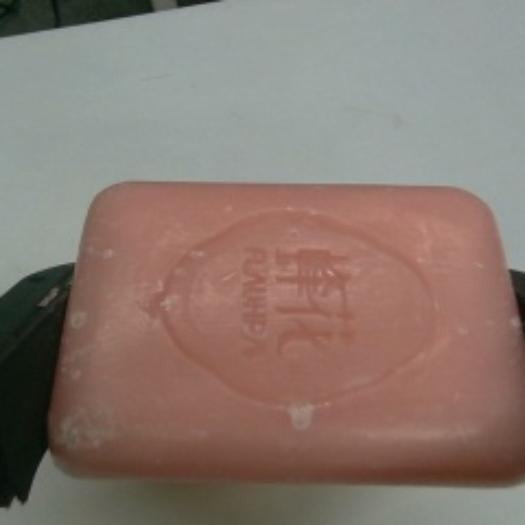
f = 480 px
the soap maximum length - 7 cm.
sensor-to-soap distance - 8 cm.
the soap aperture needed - 5 cm.
